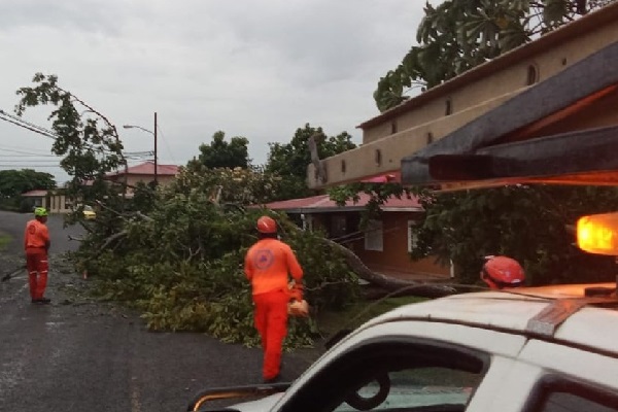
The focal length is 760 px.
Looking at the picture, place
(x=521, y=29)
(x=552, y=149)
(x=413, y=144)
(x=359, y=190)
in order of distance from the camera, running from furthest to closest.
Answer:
(x=359, y=190) > (x=521, y=29) > (x=413, y=144) > (x=552, y=149)

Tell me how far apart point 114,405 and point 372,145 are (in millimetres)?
5121

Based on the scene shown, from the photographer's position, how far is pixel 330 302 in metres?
12.1

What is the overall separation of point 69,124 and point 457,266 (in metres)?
12.4

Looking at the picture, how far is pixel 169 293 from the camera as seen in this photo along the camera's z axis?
1237 centimetres

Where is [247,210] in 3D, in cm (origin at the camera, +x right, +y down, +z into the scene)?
(-129, 10, 1593)

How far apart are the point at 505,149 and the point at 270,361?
246 inches

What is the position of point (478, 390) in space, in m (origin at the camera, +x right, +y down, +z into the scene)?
(0.34, 0.37, 1.54)

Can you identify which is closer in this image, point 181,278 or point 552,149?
point 552,149

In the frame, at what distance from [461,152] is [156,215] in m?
14.7

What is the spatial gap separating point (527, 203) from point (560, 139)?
7.02 meters

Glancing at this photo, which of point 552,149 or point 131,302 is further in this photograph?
point 131,302

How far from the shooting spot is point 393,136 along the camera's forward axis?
111 inches

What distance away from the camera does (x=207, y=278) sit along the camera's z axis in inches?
496

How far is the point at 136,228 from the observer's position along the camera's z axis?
17078 millimetres

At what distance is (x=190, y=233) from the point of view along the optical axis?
14578 millimetres

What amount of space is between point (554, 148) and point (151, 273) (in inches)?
497

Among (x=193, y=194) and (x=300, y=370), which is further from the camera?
(x=193, y=194)

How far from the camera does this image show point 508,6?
1083cm

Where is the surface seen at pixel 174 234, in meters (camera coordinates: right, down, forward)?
(-2.59, 0.55, 14.60)

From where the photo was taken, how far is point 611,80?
1.61 m

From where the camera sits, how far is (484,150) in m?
1.93

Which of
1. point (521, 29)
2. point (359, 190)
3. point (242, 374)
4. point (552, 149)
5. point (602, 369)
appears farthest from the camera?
point (359, 190)
